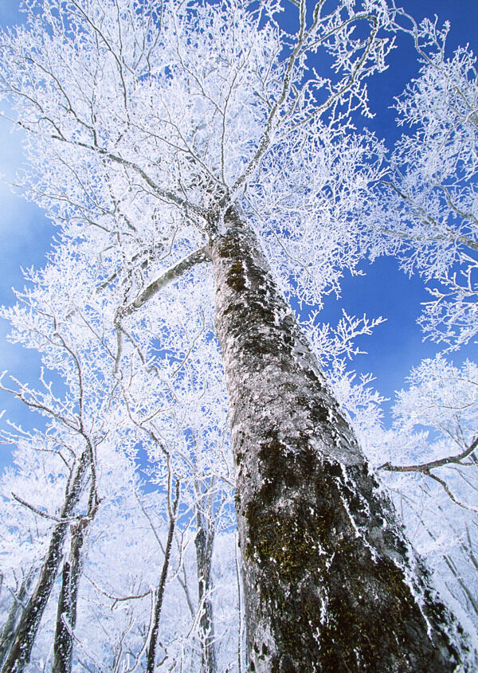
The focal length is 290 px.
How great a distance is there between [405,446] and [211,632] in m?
10.6

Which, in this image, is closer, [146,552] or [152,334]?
[152,334]

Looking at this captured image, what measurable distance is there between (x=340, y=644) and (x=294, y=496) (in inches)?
11.9

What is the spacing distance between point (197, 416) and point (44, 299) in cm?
444

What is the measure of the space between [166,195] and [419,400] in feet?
45.3

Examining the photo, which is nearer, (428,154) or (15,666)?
(15,666)

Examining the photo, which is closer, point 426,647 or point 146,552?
point 426,647

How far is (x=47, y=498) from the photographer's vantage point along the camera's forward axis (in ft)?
42.2

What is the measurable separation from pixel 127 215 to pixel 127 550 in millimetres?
17911

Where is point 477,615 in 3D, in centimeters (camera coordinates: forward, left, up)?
(1164, -968, -1131)

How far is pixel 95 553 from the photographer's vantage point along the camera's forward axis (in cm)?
1452

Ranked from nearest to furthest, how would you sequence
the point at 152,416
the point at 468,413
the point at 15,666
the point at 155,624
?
the point at 155,624
the point at 152,416
the point at 15,666
the point at 468,413

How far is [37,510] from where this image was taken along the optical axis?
2.25 m

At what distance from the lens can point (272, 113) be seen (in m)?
2.69

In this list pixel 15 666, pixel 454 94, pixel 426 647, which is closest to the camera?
pixel 426 647

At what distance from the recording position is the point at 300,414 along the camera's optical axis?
102 centimetres

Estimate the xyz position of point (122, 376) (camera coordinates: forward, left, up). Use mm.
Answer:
(3943, 1604, -548)

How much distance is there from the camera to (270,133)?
280 centimetres

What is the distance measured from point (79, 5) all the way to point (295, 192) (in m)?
3.31

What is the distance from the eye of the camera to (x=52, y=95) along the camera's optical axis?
4.09 meters

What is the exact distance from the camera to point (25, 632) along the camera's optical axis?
3.86 m

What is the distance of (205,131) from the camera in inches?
221

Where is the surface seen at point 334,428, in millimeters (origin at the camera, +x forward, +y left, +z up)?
(1001, -335, -320)
